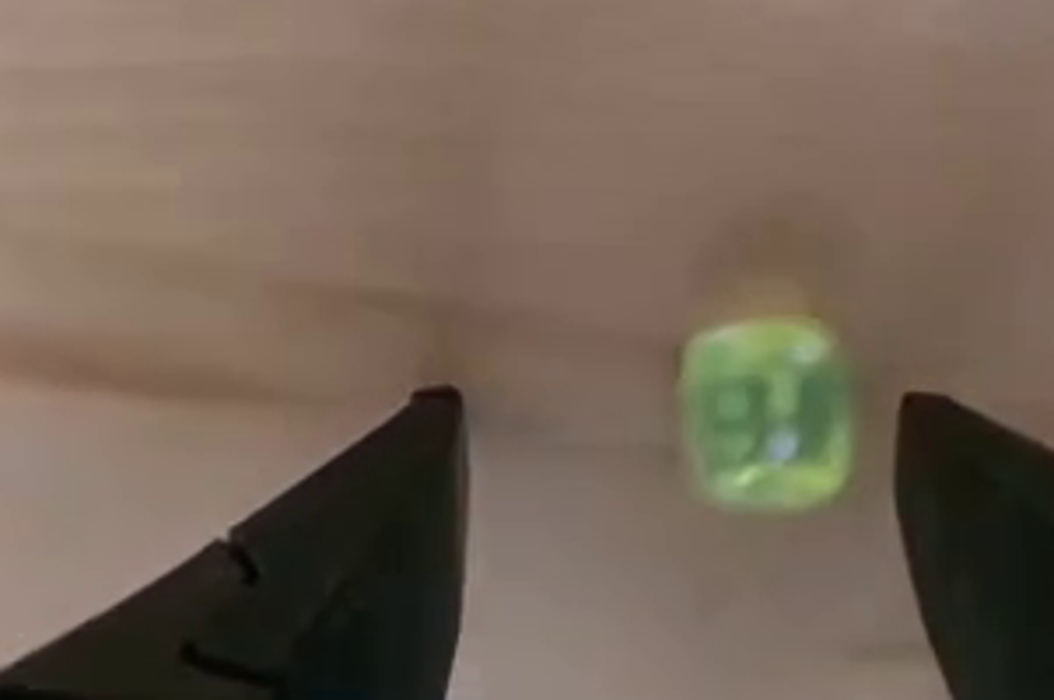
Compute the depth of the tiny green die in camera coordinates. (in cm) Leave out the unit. 10.6
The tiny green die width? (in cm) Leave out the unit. 1.6
